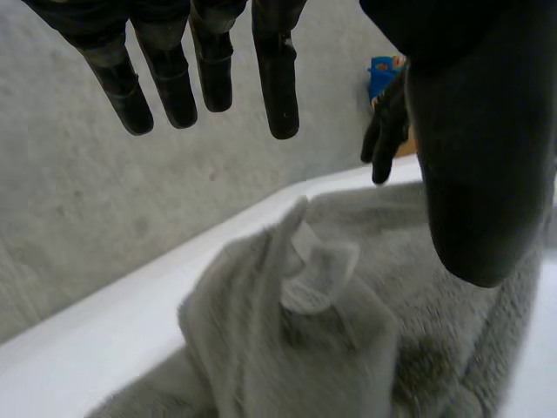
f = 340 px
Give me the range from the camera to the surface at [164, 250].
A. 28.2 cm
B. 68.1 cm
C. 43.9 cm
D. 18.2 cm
B
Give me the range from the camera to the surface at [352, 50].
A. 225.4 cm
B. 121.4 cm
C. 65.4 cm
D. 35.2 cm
B
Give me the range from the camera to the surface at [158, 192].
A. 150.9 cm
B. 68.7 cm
B
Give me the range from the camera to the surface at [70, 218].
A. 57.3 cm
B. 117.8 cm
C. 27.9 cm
A
